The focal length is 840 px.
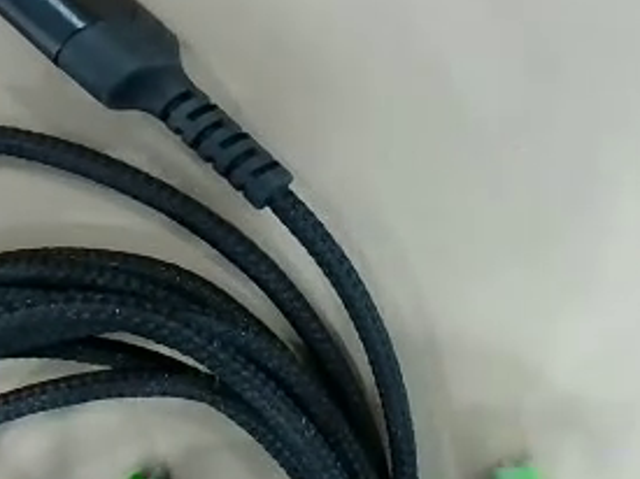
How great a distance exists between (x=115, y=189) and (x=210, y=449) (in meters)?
0.050

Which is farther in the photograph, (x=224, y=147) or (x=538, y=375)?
(x=538, y=375)

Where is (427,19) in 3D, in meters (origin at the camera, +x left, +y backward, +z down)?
(-0.016, -0.122, -0.033)

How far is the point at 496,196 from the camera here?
0.130m

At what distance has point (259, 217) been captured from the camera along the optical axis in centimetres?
13.1

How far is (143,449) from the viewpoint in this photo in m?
0.144

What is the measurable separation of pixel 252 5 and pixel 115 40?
0.023 m

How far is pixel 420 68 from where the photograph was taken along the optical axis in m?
0.124

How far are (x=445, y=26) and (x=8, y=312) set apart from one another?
0.258 ft

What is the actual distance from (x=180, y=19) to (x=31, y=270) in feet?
0.144

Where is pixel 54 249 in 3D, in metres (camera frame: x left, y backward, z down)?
(0.041, -0.126, 0.001)

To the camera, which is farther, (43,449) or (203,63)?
(43,449)

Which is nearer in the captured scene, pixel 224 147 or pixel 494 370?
pixel 224 147

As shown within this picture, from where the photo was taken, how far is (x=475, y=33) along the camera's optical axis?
0.122 meters

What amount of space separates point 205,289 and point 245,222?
0.012 meters

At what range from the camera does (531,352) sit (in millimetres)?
139

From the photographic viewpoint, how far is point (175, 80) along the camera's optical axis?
11.4 centimetres

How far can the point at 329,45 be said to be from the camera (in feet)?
0.403

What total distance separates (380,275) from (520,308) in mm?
24

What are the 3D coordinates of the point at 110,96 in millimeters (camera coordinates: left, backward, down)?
(28, -111, -19)

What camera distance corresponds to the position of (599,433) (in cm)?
14.4
